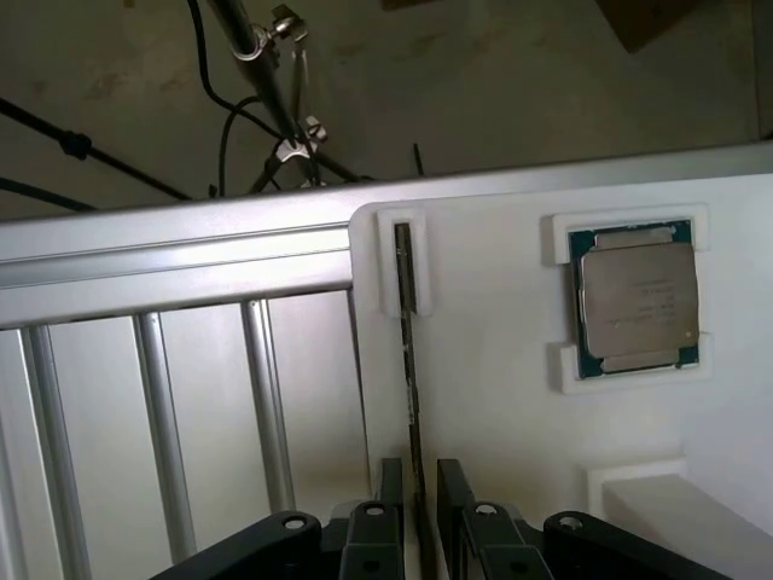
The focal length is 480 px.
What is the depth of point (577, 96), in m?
1.031
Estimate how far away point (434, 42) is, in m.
1.005
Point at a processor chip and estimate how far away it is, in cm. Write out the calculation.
Position in the image: (634, 277)
Opposite edges: (628, 227), (642, 369)
Span in the image = sqrt((642 - 628)^2 + (369 - 227)^2) = 143 px
Physical span: about 5.1 cm
Depth = focal length * physical span / span in the image = 480 * 5.1 / 143 = 17.1 cm
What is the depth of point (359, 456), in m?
0.183
